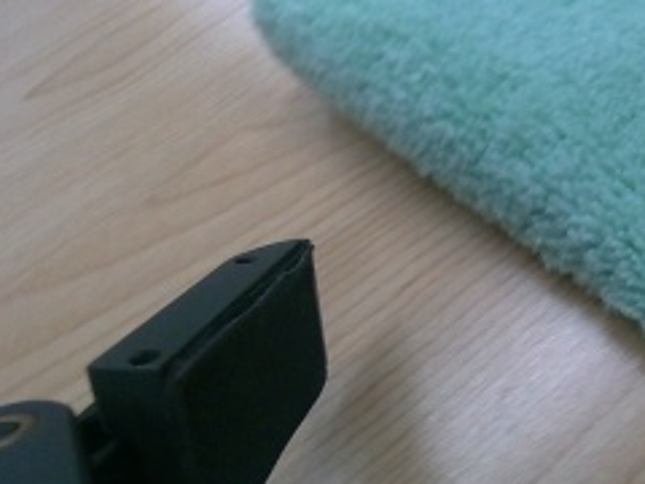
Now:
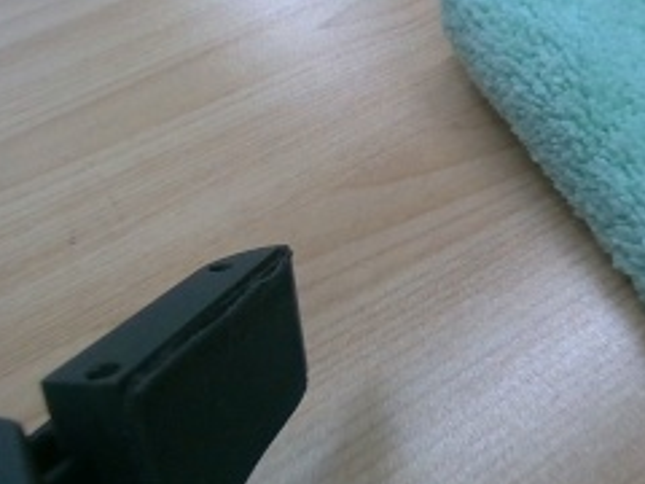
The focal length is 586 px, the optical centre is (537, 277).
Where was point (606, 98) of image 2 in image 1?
moved
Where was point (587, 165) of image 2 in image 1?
moved
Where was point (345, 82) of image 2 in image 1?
[36, 166]
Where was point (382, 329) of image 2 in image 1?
hidden
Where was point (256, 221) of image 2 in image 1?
out of view
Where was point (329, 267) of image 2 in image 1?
out of view
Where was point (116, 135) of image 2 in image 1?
out of view
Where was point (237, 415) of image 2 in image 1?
on the gripper
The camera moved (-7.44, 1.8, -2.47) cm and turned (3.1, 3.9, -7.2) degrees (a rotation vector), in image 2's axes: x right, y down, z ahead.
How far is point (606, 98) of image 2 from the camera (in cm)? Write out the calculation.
In image 1: it moved, so can't triangulate
Depth by eye: about 13.2 cm
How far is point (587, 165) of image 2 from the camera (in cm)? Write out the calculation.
In image 1: it moved, so can't triangulate
Depth by eye: about 12.9 cm
